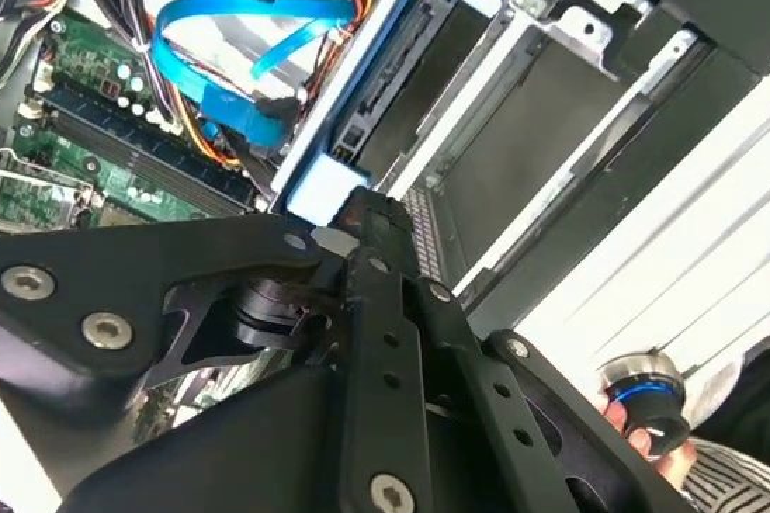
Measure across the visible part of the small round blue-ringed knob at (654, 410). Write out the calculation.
True size ≈ 7.5 cm
Edges: (629, 354), (672, 450)
Size in pixels = √((672 − 629)² + (450 − 354)²) = 105 px
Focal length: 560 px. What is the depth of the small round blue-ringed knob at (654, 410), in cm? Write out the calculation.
Depth = focal length × true size ÷ size in pixels = 560 × 7.5 ÷ 105 = 40.0 cm
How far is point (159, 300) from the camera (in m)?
0.080
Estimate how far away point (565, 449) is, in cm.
10.3
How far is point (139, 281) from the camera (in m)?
0.081
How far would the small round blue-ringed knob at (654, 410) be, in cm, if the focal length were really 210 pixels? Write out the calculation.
Depth = focal length × true size ÷ size in pixels = 210 × 7.5 ÷ 105 = 15.0 cm
